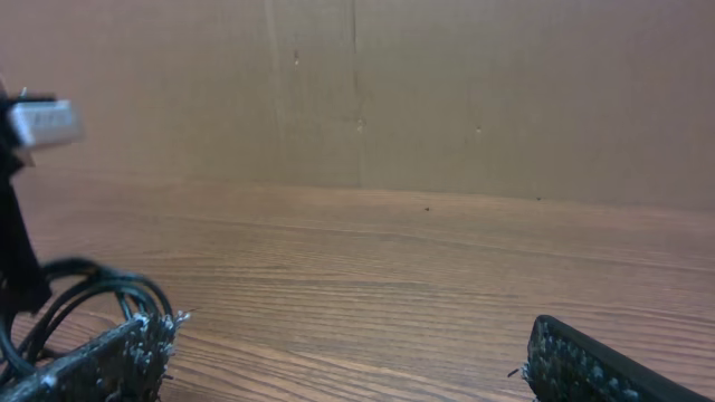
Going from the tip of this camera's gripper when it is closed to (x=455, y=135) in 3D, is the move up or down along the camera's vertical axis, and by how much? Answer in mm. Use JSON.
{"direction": "up", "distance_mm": 137}

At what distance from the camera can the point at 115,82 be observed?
0.70 metres

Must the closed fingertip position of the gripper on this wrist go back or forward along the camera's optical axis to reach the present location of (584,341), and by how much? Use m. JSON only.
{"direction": "back", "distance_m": 0.019}

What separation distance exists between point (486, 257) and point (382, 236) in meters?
0.14

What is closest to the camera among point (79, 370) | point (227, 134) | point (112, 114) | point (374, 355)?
point (79, 370)

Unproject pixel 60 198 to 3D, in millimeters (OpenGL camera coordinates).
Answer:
(-559, 2, -682)

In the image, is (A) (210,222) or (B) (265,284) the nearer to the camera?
(B) (265,284)

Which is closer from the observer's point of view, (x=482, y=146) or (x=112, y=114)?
(x=482, y=146)

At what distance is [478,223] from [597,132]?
222 millimetres

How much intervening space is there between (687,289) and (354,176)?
1.532ft

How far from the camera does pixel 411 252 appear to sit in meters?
0.46

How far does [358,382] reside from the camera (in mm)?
296

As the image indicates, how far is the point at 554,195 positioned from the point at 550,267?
201mm

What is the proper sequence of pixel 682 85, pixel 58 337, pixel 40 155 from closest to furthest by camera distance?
pixel 58 337, pixel 682 85, pixel 40 155

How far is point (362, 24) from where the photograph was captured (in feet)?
1.80

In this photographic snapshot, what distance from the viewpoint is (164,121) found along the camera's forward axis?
0.71 m

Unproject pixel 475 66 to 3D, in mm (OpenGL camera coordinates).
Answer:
(178, 196, -532)

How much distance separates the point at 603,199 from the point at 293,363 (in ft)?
1.73

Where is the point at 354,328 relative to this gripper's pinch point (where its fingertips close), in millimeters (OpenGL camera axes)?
(0, -90, -254)

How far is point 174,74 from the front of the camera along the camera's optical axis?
663mm

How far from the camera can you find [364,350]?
0.33 m

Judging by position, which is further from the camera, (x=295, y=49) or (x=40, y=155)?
(x=40, y=155)

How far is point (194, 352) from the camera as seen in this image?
0.33m

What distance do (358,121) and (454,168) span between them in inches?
7.05

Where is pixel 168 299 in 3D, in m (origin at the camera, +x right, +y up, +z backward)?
(-0.207, -0.112, -0.399)

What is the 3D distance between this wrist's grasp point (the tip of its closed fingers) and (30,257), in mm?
229

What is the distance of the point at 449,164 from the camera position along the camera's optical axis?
604 millimetres
